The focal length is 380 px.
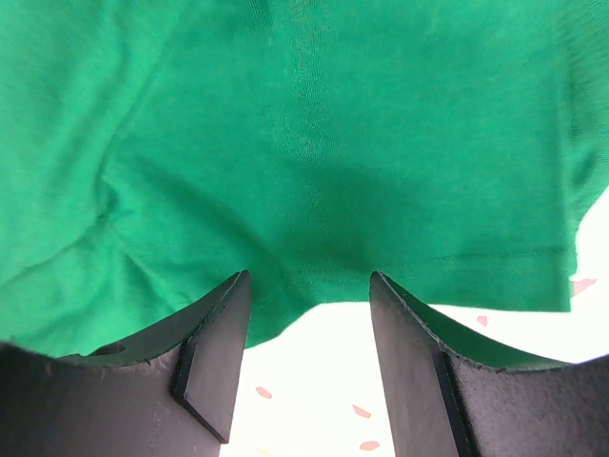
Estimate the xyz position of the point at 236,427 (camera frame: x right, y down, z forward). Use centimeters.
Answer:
(-5.1, 13.0, 25.0)

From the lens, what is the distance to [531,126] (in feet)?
0.425

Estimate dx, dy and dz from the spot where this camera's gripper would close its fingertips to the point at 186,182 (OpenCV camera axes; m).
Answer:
(-0.049, -0.039, 0.001)

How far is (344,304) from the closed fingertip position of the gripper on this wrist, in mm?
48

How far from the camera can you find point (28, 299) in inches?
7.32

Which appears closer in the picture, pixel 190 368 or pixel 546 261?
pixel 190 368

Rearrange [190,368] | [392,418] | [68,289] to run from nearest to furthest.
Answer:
[190,368] < [392,418] < [68,289]

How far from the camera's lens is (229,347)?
111 millimetres

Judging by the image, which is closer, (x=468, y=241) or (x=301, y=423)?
(x=468, y=241)

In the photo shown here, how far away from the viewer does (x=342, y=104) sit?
130 mm

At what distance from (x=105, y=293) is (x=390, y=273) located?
135mm

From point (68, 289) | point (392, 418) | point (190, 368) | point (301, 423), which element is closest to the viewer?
point (190, 368)

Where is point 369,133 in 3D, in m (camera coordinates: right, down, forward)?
(0.021, -0.036, 0.134)

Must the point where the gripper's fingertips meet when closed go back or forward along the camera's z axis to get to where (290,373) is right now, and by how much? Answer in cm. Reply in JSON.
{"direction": "forward", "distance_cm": 6.8}

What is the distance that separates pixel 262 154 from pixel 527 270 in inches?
4.53

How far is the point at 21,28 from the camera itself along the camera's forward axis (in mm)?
126

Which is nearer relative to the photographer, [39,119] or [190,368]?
[190,368]

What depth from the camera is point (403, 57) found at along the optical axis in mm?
121

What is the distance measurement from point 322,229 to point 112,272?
10.2 centimetres

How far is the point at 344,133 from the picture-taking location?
13.4cm

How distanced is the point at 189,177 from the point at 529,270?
141 millimetres

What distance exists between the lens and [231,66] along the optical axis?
0.418 feet

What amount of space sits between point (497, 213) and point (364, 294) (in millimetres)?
64

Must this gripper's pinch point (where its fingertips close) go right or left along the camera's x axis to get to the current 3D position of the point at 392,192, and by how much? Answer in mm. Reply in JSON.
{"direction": "right", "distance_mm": 32}

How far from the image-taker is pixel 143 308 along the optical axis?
179 mm

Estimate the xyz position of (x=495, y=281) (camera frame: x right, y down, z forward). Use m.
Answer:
(0.075, 0.019, 0.153)

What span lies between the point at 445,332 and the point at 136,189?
130mm
